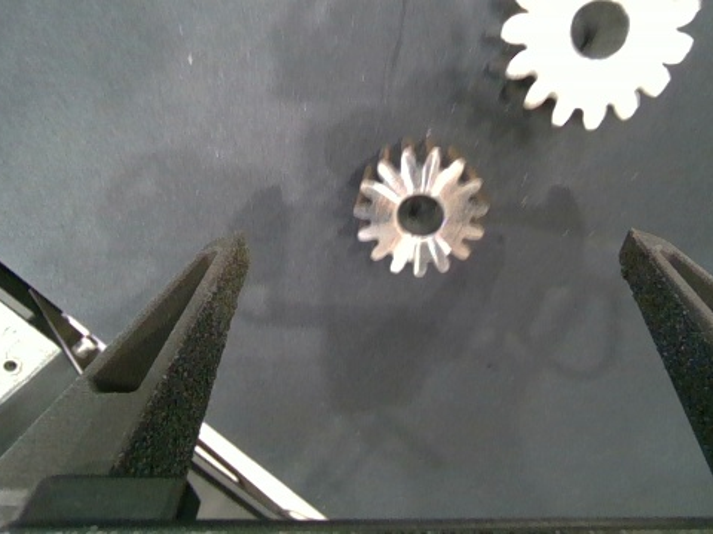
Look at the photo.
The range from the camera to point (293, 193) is 176 mm.
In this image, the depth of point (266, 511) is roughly 249 mm.
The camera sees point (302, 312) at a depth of 197 mm.
